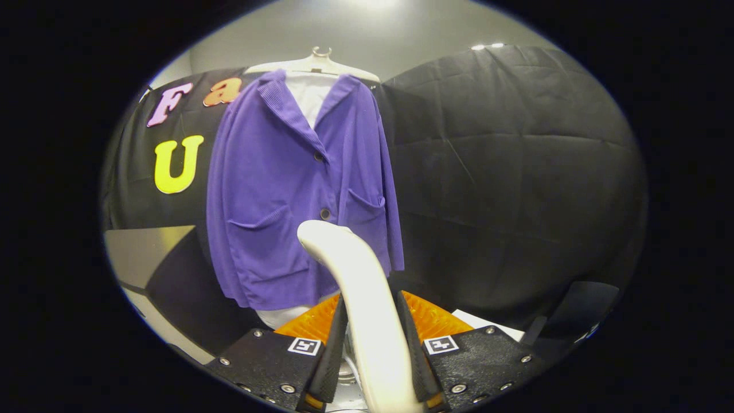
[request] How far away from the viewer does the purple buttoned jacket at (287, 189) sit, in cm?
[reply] It's roughly 31.8 cm from the lens.
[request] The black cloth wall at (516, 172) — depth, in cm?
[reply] 46.9 cm, roughly.
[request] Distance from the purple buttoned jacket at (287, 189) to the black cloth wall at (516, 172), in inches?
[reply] roughly 25.8 in
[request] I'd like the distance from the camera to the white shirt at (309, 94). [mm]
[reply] I'd estimate 323 mm.
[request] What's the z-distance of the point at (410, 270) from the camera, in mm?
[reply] 909 mm.
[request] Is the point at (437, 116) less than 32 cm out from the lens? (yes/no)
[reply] no
